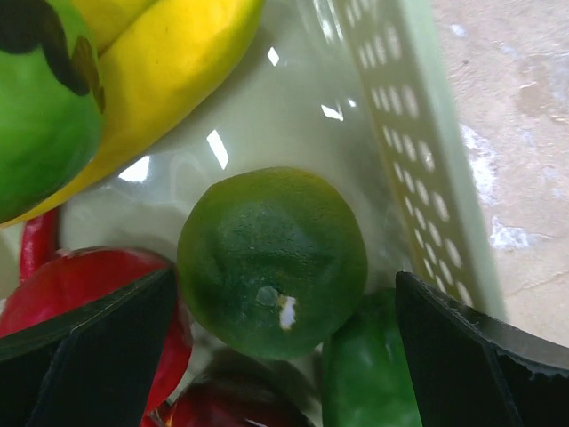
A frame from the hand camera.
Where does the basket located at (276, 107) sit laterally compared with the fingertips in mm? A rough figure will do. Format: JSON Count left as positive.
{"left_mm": 4}

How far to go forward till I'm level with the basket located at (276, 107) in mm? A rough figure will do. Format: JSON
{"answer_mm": 64}

